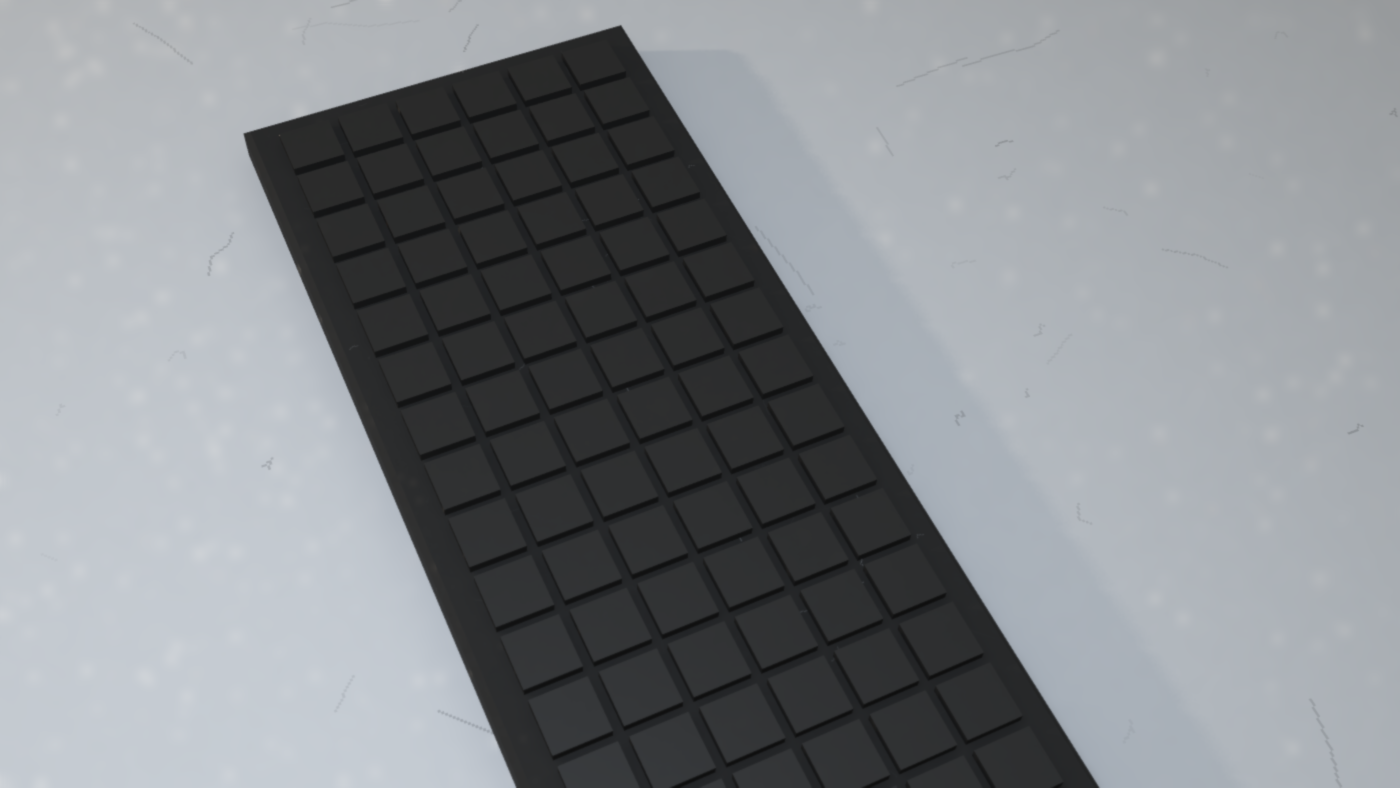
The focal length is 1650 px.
Prompt: Looking at this photo, is the surface at <102, 162> or the surface at <596, 571> farther from where the picture was taken? Answer in a sentence.
Response: That's the surface at <102, 162>.

Prompt: Determine whether the keyboard located at <635, 449> is positioned at a distance of less than 30 cm from the camera. (Y/N)
Response: N

Prompt: How much farther from the viewer is the surface at <563, 290> than the surface at <681, 784>, in centimetres? Answer in a sentence.
Response: My estimate is 8.5 cm.

Prompt: How far into the scene is the surface at <259, 273>, counting from the camera, in centimetres? Answer in a sentence.
Response: The depth is 50.5 cm.

